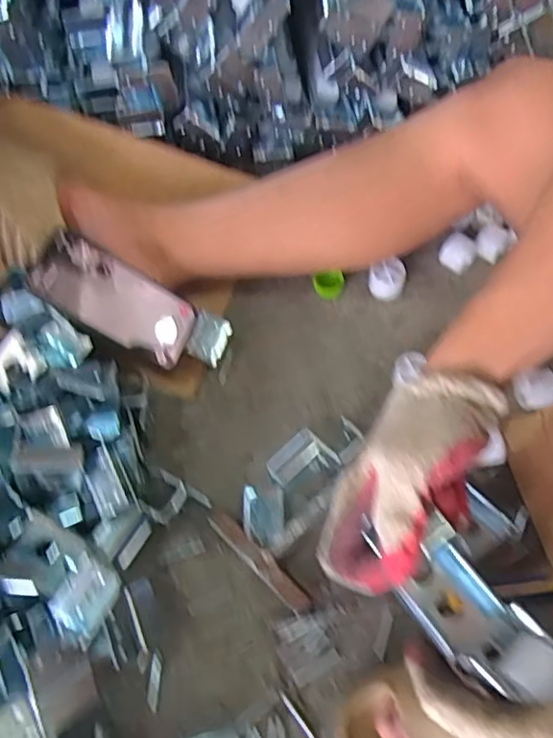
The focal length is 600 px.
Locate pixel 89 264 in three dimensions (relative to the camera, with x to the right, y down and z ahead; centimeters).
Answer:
(-16.5, -9.3, 53.6)

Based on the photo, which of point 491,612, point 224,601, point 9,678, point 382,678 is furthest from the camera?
point 224,601

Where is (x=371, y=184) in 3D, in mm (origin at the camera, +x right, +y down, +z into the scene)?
(84, -163, 535)

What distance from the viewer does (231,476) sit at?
534 mm

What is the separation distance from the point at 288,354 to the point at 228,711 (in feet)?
1.02

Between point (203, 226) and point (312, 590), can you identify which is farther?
point (203, 226)

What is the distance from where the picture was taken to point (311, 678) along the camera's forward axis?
1.493 feet

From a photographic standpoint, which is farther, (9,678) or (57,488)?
(57,488)

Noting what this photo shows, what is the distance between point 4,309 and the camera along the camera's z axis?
53.6cm

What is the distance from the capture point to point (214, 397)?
1.882 ft

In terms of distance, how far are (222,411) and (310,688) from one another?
0.798 ft

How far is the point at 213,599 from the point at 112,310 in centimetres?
26.1

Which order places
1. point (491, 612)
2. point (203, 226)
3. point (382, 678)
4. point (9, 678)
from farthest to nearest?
point (203, 226), point (382, 678), point (9, 678), point (491, 612)

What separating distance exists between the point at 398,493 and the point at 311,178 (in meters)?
0.34

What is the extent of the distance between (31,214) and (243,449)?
0.919ft

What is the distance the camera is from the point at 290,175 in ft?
1.89

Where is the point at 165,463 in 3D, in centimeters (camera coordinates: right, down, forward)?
(-9.8, 8.3, 53.5)

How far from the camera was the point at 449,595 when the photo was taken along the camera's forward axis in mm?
370

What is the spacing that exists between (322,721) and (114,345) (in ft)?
1.12

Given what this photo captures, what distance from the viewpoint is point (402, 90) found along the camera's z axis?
62.2 cm

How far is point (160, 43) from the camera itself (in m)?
0.63

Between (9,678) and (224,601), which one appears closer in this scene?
(9,678)

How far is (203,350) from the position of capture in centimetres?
56.7
